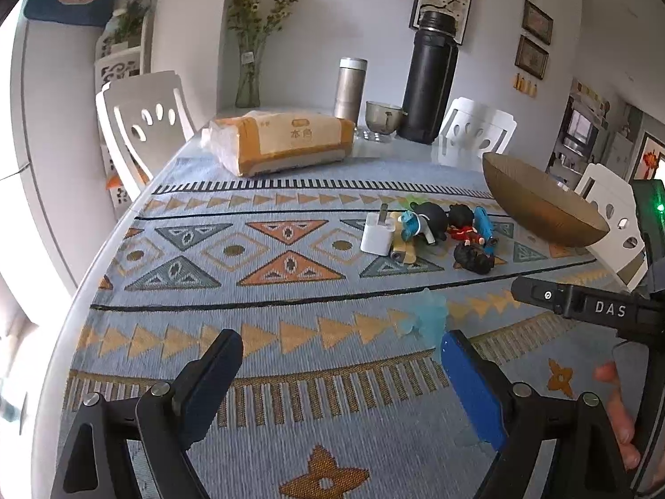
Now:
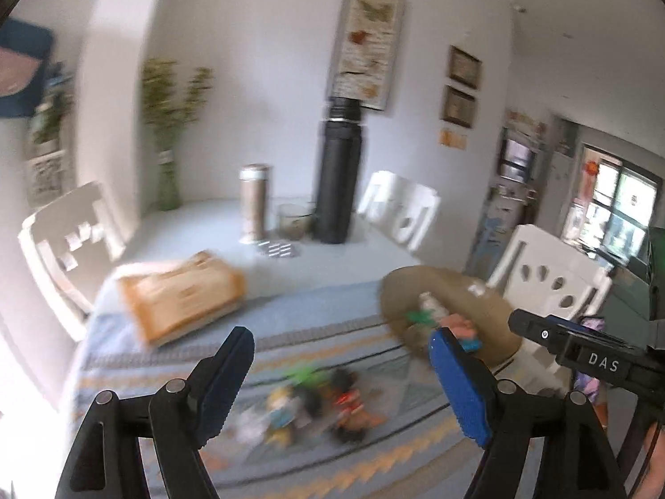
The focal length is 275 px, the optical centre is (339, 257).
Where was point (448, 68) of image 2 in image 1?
[522, 20]
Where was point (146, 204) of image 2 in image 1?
[222, 102]
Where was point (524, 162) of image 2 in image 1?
[585, 139]
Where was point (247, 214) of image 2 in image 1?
[342, 99]
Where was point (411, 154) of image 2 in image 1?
[486, 91]
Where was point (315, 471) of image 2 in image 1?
[446, 292]
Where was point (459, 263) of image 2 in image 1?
hidden
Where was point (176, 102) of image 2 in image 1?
[261, 12]
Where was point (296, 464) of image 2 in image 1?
[424, 282]
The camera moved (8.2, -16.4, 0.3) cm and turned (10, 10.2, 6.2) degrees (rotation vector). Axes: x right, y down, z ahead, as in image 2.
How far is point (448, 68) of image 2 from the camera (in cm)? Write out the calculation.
In image 1: (522, 20)
Lens distortion: too large to triangulate
Depth ≈ 107.5 cm
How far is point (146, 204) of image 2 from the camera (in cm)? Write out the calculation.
In image 1: (222, 102)
Lens distortion: too large to triangulate
Depth ≈ 75.6 cm
